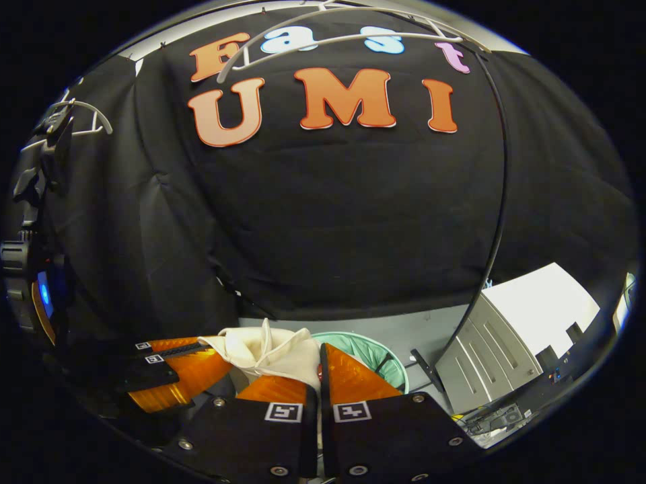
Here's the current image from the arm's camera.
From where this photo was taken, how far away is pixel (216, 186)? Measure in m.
0.790 m
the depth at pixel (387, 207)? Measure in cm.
88.5 cm
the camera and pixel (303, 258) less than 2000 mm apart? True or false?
true
